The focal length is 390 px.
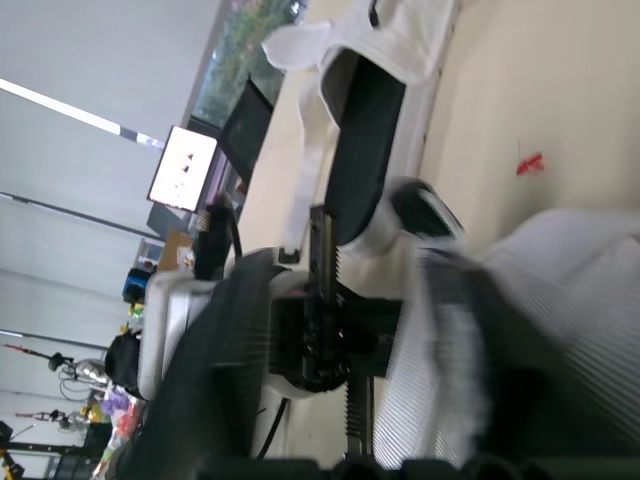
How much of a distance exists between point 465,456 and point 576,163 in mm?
123

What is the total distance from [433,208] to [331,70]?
0.182 m

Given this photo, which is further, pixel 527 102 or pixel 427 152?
pixel 427 152

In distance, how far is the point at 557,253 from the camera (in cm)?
12.7

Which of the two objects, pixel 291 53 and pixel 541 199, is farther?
pixel 291 53

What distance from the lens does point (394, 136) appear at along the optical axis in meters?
0.242

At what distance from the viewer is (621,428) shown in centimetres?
6.6

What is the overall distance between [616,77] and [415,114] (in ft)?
0.377

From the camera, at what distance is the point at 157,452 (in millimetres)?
66

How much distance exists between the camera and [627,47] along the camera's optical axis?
14.2cm

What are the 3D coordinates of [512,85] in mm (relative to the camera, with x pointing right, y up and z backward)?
(95, 79, -188)

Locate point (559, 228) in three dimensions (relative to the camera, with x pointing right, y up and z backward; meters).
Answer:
(0.084, 0.006, -0.134)

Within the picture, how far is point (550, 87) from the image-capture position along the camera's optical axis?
16.7 centimetres

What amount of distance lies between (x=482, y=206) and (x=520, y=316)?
0.114m

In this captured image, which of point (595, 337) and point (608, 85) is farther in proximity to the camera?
point (608, 85)

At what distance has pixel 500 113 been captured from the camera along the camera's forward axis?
190mm

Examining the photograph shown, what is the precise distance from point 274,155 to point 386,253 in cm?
36.4

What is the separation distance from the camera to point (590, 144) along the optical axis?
0.144 meters

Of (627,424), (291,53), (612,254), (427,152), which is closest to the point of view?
(627,424)

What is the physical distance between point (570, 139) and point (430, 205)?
65 mm

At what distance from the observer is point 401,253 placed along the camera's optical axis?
0.234 metres

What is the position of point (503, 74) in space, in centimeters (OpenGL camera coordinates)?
(9.5, 8.8, -19.6)

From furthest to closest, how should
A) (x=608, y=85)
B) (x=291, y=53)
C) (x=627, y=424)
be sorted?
(x=291, y=53) → (x=608, y=85) → (x=627, y=424)
